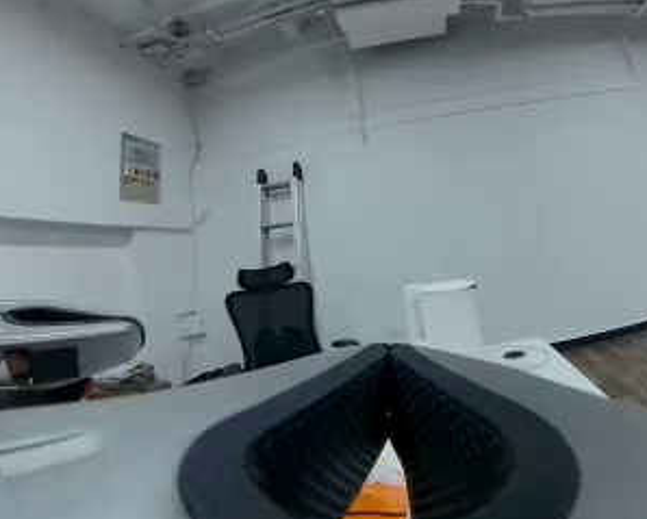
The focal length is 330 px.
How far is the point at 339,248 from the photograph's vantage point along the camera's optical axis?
263.8cm

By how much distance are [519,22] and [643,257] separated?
2.206 m

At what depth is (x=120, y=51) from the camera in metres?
2.173

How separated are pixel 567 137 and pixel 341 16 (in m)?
1.945

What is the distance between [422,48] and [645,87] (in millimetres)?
1970

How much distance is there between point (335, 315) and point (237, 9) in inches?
101.66

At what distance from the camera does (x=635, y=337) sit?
1818 millimetres

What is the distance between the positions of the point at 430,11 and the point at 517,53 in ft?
2.765

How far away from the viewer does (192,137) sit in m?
3.020

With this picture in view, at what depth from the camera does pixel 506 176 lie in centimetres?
212.8

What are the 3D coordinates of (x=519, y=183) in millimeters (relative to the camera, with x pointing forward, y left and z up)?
(2096, -1447, 529)

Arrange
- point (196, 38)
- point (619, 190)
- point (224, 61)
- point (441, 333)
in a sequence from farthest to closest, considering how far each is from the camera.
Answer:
point (224, 61) → point (196, 38) → point (619, 190) → point (441, 333)

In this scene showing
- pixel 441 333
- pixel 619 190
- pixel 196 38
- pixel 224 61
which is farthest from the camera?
pixel 224 61

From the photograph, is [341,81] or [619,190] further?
[341,81]

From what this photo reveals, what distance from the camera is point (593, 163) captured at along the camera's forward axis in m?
1.864

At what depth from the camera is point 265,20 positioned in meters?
2.182

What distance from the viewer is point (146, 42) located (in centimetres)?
229.1

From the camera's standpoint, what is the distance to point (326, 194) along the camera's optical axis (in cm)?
264.0

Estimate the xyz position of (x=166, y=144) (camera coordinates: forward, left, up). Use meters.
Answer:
(2.729, 1.415, 0.946)

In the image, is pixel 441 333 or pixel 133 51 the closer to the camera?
pixel 441 333

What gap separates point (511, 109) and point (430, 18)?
94.6 cm

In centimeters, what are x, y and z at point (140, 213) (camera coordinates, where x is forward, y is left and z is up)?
(250.7, 144.8, 30.7)

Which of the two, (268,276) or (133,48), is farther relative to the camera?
(133,48)
